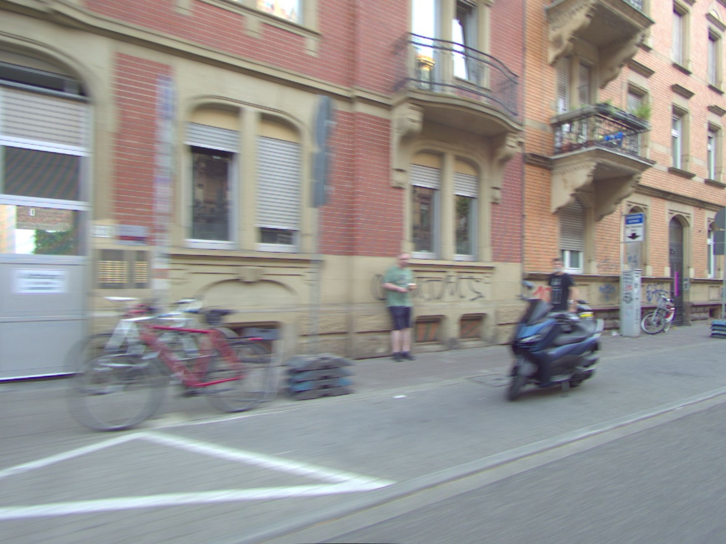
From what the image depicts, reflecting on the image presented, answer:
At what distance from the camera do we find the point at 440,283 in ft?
29.0

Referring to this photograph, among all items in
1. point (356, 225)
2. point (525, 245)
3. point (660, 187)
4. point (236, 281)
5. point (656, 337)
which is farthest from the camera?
point (660, 187)

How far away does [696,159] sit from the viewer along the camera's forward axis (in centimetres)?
1610

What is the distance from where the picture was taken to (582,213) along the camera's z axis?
12035 mm

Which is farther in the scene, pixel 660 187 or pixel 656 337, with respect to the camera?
pixel 660 187

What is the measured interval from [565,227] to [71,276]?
35.7 feet

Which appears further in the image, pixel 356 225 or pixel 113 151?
pixel 356 225

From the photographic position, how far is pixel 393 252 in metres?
8.17

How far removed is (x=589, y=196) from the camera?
12.0m

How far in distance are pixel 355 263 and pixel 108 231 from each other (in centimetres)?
378

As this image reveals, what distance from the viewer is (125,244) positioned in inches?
229

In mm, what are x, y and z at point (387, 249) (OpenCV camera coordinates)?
(446, -392, 8084)

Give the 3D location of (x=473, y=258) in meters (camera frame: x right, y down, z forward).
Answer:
(2.34, -0.27, 9.54)

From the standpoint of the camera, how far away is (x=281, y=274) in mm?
7023

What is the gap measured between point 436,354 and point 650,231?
10.3 m

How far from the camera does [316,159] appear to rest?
5.45 meters

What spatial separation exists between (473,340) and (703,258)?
13.5 metres

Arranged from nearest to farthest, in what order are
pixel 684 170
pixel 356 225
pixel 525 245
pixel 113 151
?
pixel 113 151, pixel 356 225, pixel 525 245, pixel 684 170

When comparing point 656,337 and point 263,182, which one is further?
point 656,337

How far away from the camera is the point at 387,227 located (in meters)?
8.11

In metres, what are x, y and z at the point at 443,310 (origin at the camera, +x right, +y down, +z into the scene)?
(1.56, 0.73, 8.75)

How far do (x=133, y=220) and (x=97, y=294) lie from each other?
3.36 feet

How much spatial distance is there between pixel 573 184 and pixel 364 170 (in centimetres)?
552
